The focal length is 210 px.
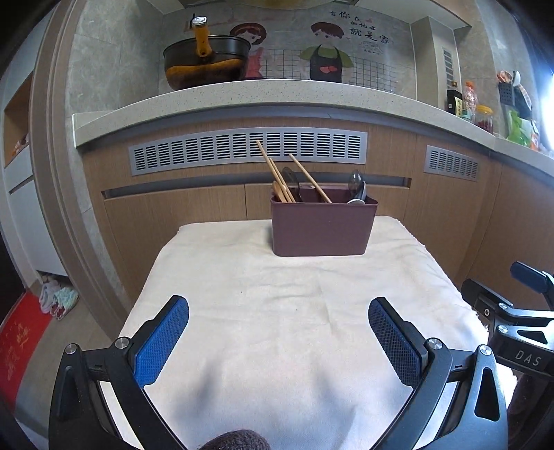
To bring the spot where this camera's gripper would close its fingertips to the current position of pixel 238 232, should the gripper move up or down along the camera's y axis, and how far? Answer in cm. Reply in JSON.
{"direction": "up", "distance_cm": 3.9}

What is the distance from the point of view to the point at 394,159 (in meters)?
0.458

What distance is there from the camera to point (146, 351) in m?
0.065

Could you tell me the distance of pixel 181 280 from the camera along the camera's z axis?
325 mm

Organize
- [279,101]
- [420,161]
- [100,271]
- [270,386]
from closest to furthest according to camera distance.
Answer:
[270,386] < [279,101] < [420,161] < [100,271]

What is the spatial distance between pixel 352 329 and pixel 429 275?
18.8 centimetres

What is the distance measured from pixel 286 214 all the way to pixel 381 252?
20.6 cm

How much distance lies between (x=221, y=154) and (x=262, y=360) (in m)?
0.411

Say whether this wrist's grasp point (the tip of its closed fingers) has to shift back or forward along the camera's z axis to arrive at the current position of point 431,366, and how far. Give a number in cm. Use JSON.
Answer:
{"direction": "back", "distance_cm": 8.0}

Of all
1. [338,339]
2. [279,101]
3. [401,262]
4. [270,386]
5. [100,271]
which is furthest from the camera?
[100,271]

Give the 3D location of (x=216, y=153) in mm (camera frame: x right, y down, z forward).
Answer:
(-138, -181, 442)

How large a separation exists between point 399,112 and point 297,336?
19.88 inches

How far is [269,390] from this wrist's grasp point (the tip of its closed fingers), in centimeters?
13.4

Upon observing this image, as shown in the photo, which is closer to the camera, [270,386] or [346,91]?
[270,386]

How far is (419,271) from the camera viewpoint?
314 mm

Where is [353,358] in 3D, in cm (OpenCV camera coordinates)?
(8.7, 14.2, 20.4)

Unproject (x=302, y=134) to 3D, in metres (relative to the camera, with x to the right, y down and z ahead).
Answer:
(0.053, -0.219, 0.431)

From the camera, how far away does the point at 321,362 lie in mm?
203

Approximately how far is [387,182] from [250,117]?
1.243ft

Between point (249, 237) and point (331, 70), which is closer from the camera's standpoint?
point (249, 237)

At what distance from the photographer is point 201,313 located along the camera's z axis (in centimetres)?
26.7

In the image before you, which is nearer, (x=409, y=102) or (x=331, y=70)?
(x=409, y=102)

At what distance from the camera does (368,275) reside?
1.087 ft

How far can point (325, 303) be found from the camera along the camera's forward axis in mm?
282

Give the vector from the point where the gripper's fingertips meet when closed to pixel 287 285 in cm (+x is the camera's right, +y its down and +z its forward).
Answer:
(1.5, 4.3, 18.6)

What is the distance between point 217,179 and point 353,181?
307 mm

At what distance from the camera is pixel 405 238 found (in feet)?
1.344
